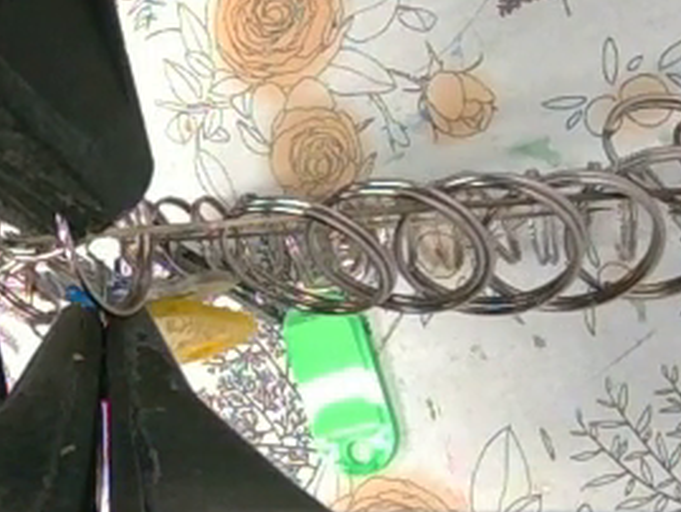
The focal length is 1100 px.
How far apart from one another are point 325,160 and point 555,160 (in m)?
0.059

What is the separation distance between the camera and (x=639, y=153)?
0.908 feet

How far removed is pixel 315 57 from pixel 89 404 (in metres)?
0.212

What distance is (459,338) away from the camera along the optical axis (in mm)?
290

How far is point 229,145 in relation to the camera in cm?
31.1

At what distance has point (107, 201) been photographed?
0.408ft

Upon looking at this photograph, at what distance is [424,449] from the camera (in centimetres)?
29.2

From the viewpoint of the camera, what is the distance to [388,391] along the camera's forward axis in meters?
0.295

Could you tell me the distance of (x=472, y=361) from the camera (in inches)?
11.37

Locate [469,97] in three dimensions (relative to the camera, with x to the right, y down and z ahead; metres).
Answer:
(0.031, -0.041, 0.291)

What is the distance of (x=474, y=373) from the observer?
0.946 ft

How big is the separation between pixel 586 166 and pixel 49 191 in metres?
0.187

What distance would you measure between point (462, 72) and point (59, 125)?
19.3 centimetres

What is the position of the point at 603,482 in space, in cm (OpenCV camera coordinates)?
(6.0, 5.3, 27.9)

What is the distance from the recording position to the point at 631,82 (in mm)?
279

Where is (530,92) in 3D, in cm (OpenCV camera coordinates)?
(4.6, -4.1, 28.6)

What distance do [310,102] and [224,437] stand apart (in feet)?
0.705
